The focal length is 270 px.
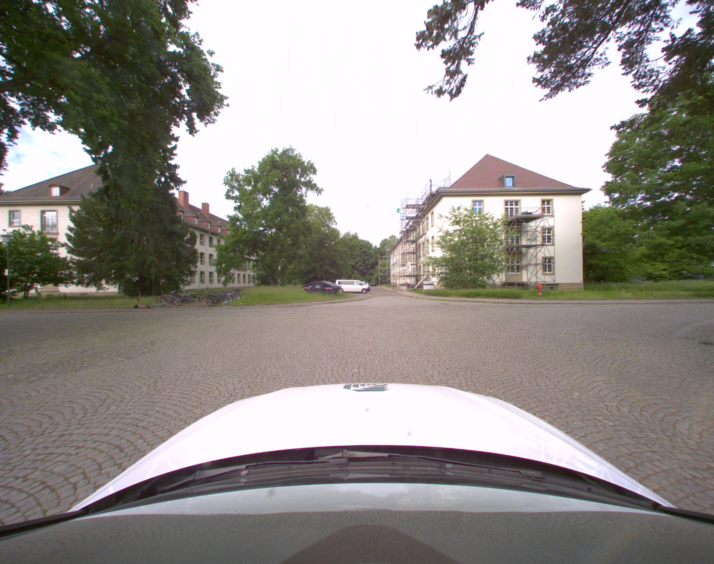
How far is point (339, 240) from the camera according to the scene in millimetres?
63419

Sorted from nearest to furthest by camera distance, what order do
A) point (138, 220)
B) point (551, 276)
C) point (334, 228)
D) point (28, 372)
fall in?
point (28, 372), point (138, 220), point (551, 276), point (334, 228)

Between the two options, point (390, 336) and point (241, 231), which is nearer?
point (390, 336)

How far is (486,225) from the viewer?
85.4 feet

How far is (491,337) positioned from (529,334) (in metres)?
1.39

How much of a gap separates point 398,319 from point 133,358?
7986 mm

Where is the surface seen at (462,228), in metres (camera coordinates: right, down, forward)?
(10.51, -5.23, 26.53)

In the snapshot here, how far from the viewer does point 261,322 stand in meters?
10.8

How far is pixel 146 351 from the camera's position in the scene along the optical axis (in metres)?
6.67

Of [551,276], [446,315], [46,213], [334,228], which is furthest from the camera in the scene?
[334,228]

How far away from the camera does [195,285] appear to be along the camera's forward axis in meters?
49.0

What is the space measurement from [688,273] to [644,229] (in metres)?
37.9

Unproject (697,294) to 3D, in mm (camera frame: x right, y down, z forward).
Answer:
(24750, 870, 19147)

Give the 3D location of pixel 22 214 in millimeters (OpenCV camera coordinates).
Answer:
(-41082, -8256, 33953)

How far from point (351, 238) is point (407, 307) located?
5606 cm

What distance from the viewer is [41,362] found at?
6041mm

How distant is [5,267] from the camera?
72.9 ft

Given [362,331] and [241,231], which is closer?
[362,331]

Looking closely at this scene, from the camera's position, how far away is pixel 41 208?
111 feet

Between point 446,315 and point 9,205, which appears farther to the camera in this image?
point 9,205

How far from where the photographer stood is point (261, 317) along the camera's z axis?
1259 cm

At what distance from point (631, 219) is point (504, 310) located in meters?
18.4

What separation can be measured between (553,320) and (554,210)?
29305 millimetres
